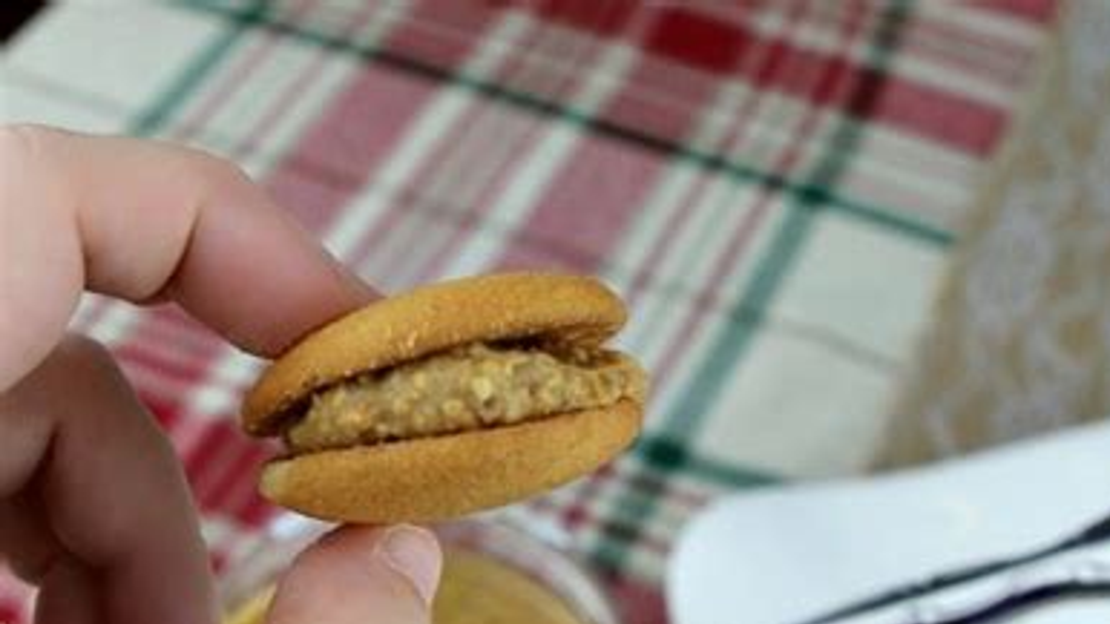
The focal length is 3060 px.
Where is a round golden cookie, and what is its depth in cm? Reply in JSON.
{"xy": [450, 401], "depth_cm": 31.6}
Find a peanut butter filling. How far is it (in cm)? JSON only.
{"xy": [464, 395], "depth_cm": 31.7}
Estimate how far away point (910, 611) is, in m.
0.435
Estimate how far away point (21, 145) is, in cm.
31.4
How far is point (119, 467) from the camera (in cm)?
36.2
